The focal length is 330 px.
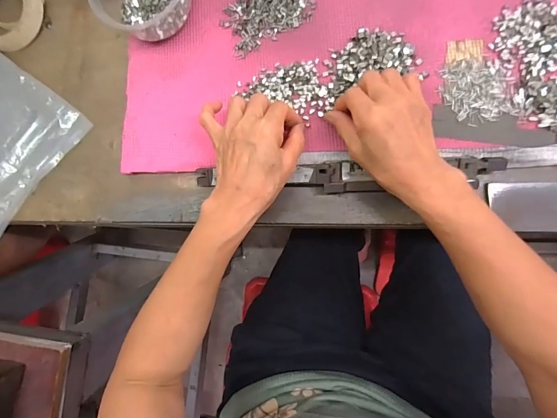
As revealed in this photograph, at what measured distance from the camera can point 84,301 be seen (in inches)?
37.22

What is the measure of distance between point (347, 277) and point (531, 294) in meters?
0.311

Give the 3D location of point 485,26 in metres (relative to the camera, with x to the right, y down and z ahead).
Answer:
(0.218, -0.194, 0.371)

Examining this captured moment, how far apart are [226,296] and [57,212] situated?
73.8cm

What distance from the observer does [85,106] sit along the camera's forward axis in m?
0.399

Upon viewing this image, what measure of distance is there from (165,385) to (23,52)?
0.456 m

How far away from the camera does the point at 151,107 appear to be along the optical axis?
1.272 feet

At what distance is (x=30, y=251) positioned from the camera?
0.666m

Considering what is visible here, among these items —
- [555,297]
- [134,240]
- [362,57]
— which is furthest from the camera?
[134,240]

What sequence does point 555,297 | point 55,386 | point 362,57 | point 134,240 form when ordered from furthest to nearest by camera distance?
1. point 134,240
2. point 55,386
3. point 362,57
4. point 555,297

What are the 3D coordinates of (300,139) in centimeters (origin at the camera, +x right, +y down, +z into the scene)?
(2.1, -7.2, 34.5)

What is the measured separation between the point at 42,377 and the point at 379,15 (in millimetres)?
600

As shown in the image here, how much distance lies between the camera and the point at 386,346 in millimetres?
508

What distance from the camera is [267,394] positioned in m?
0.436

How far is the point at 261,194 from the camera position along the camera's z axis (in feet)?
1.005

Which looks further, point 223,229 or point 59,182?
point 59,182

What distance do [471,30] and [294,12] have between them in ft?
0.626

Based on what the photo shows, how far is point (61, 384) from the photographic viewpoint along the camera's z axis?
1.361 feet

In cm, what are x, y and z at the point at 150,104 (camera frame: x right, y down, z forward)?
(-15.6, -12.7, 38.8)

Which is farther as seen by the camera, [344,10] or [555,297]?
[344,10]

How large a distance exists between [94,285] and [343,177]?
0.960 meters

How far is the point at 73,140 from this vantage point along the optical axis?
0.392m
